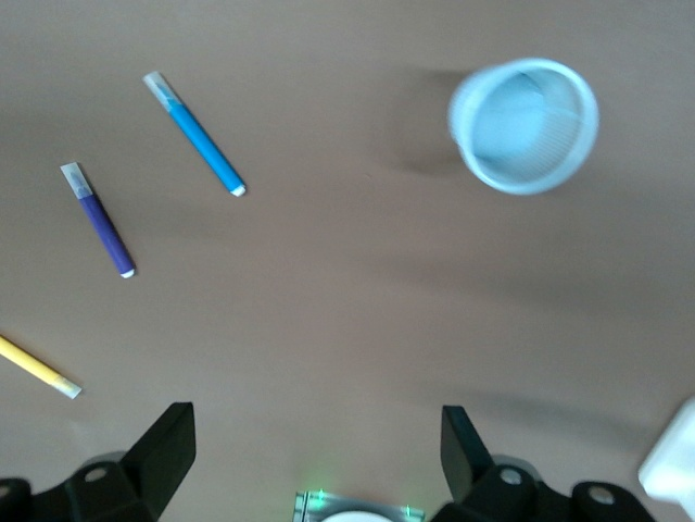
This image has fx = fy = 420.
Estimate depth: the point at (414, 36).
A: 0.36 metres B: 0.52 metres
A
Is distance camera to the point at (572, 154) smaller than 0.15 metres?
A: No B: Yes
A
camera to the point at (570, 113) distance pls
A: 0.31 metres B: 0.67 metres
A
distance from the point at (572, 154) to the point at (190, 65)?
A: 0.48 metres B: 0.33 metres
B
